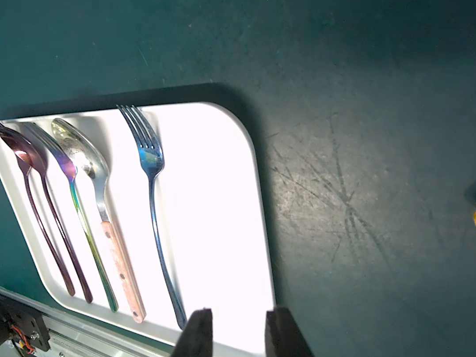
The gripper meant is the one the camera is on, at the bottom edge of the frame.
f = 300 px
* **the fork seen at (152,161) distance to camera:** 23.4 cm
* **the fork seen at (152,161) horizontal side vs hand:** Left
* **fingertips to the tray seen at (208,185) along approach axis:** 13.1 cm
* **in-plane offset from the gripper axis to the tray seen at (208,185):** 2.3 cm left; 2.2 cm down
